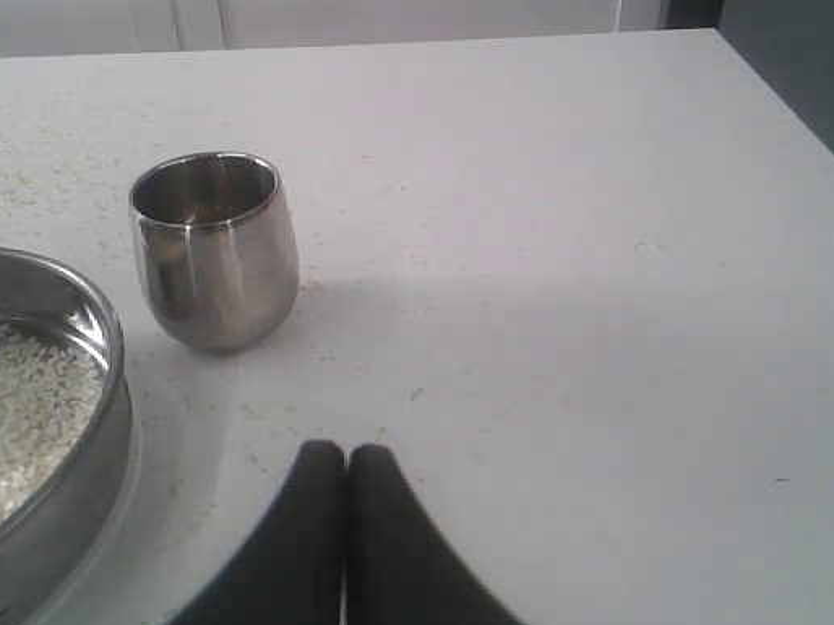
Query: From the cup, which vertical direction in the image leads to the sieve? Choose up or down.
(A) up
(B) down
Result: B
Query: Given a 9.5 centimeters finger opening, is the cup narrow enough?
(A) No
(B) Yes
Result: B
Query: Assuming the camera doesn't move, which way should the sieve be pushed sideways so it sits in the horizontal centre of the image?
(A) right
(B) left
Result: A
